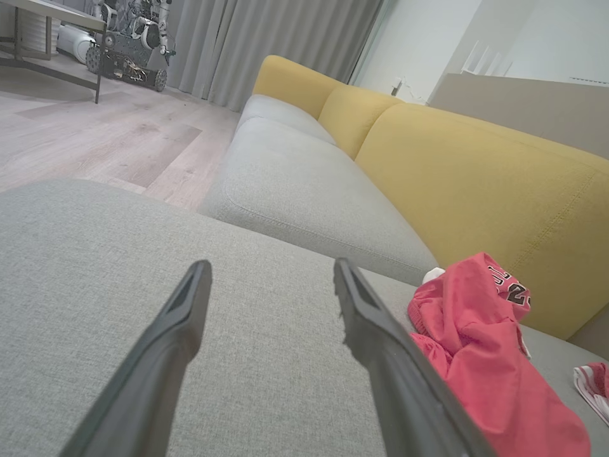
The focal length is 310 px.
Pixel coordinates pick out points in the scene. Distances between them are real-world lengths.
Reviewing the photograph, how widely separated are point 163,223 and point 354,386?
0.277 metres

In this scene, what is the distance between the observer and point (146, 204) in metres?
0.402

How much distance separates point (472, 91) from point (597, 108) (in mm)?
632

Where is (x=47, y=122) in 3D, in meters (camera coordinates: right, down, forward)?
(-1.185, -0.494, 1.305)

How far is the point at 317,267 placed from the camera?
42.2cm

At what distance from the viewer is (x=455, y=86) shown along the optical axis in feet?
5.406

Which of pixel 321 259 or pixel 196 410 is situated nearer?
pixel 196 410

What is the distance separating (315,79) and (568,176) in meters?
2.382

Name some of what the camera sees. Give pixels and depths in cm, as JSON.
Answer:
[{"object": "yellow back cushion", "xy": [499, 183], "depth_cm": 75.1}]

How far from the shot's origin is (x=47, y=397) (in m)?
0.156

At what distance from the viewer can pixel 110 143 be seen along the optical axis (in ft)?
4.576

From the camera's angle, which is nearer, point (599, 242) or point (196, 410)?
point (196, 410)

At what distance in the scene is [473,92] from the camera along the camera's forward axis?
149.6cm

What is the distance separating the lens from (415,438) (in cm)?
5.6

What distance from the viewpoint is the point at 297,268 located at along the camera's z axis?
1.289 feet

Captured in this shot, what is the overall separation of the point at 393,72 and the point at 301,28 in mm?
1423

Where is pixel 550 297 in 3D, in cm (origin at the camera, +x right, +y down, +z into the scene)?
(51.4, 14.5, 68.5)

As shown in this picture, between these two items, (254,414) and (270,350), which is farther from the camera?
(270,350)
